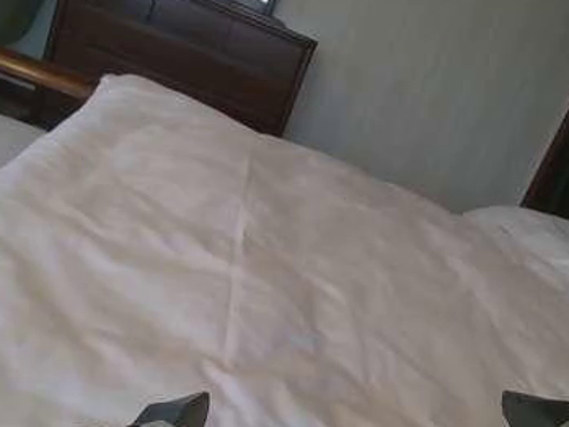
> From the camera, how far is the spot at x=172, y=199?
Approximately 0.863m
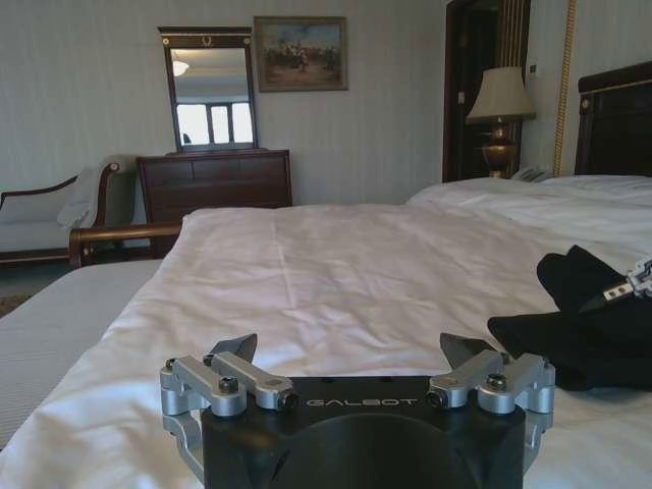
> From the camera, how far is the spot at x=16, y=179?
Approximately 3.277m
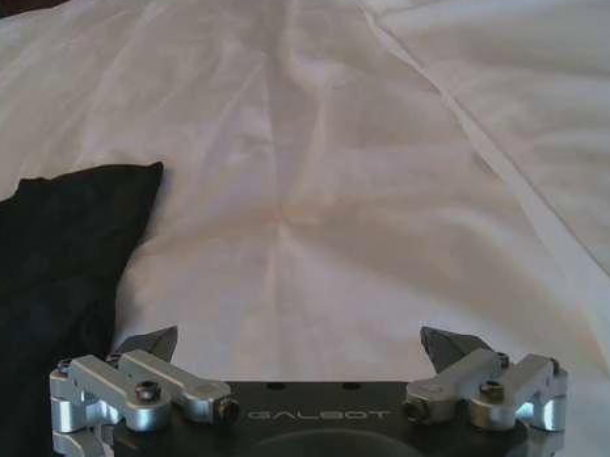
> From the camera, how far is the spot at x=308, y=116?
Approximately 0.526m
